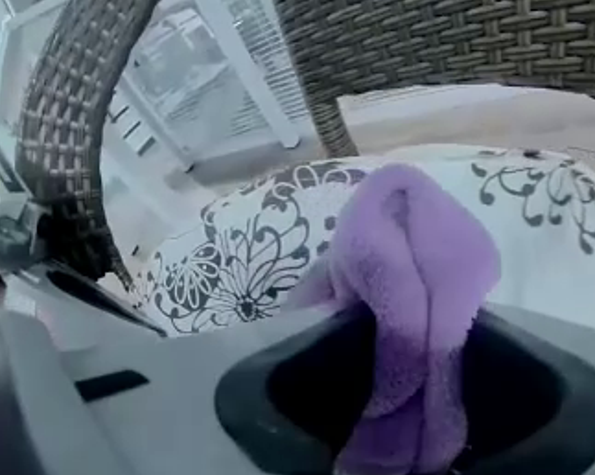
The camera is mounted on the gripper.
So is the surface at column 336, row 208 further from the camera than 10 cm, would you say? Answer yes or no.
Yes.
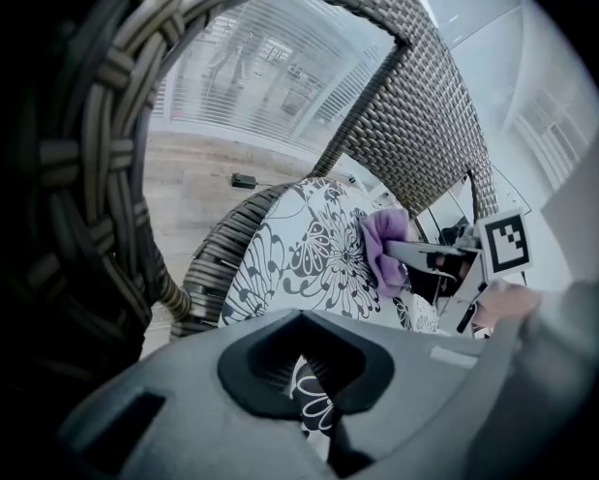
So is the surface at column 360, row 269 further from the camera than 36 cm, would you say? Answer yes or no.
No.
